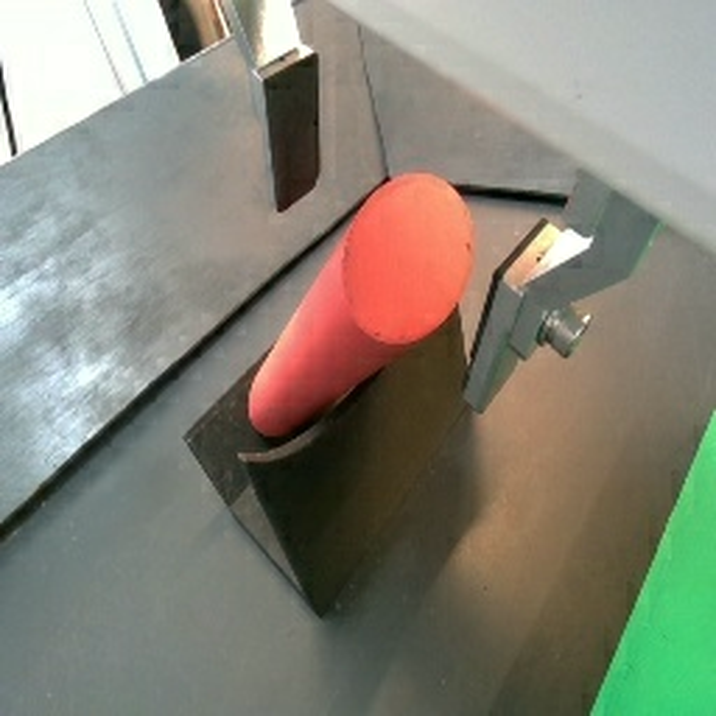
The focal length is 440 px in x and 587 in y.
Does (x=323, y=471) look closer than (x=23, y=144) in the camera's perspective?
Yes

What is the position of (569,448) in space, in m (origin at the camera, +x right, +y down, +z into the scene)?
(0.103, 0.031, 0.204)

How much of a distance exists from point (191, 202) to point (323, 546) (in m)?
0.310

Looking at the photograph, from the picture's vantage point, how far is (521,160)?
0.359 meters

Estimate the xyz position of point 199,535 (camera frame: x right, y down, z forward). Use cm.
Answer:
(-8.4, 7.3, 24.5)

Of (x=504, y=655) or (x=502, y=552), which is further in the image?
(x=502, y=552)

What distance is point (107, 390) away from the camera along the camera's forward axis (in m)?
0.338

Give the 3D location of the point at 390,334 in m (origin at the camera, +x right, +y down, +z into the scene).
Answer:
(0.011, -0.006, 0.123)

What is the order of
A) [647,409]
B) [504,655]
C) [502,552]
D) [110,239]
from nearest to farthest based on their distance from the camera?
[504,655] < [502,552] < [647,409] < [110,239]

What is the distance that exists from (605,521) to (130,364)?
33.1 centimetres

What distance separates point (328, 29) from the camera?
20.45 inches

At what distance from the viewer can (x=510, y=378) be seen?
243mm

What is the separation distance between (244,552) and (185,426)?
115mm

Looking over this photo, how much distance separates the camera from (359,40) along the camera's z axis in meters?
0.530

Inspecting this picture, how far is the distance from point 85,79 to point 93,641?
0.445 m

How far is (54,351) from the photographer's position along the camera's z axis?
335 mm

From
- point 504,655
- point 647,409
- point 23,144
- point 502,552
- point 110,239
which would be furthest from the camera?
point 23,144

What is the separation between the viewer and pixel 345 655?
0.178 metres

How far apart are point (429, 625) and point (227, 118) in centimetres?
40.8

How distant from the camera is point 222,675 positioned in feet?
0.619

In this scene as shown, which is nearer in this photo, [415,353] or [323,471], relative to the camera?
[323,471]

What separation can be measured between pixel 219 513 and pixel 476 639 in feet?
0.493

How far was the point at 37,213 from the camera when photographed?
363 millimetres
